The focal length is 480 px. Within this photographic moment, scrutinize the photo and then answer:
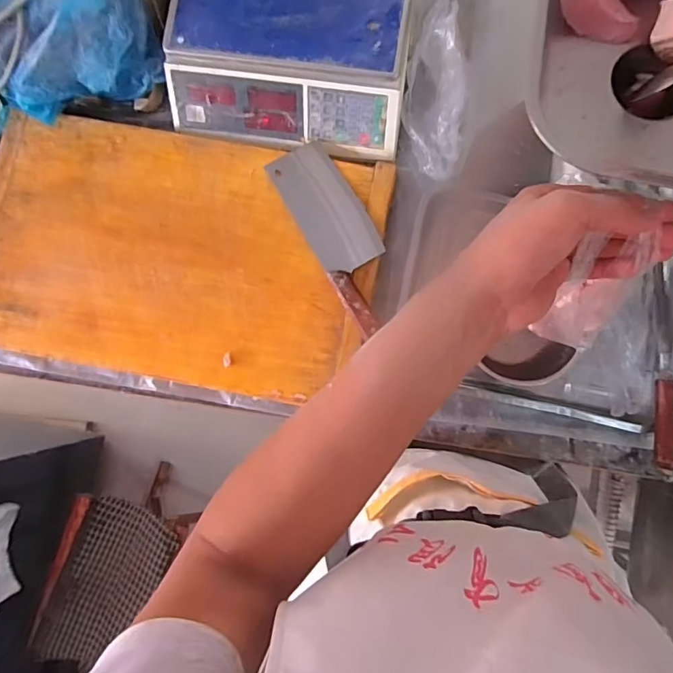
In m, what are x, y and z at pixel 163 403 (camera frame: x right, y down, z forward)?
(-0.556, 0.212, 1.638)

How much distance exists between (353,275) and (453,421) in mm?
251

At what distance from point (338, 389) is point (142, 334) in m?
0.462

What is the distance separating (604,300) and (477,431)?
29.6 cm

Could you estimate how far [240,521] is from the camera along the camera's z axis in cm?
32.2

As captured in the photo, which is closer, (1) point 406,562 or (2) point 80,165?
(1) point 406,562

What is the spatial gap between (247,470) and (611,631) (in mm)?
238

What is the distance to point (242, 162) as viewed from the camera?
0.703 m

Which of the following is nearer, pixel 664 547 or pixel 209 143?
pixel 209 143

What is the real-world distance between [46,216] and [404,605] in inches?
29.06

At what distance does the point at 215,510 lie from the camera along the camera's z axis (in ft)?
1.114

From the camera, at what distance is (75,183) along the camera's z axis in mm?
737

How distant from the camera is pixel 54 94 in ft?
2.339

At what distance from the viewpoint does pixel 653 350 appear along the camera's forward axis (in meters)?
0.632

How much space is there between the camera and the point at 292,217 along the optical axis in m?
0.693

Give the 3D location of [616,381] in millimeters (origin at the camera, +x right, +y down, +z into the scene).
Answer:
(388, 61, 632)

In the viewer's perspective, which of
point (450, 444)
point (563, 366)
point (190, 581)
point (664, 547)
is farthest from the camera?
point (664, 547)

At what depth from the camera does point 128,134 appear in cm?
72.7

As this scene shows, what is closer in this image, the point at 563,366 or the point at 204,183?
the point at 563,366

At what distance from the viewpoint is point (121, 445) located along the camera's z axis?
163.5cm

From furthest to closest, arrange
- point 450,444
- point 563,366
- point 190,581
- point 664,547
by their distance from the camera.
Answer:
point 664,547, point 450,444, point 563,366, point 190,581

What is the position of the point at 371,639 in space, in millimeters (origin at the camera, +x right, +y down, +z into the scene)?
(19, 153, 253)

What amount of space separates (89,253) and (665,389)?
2.714 feet
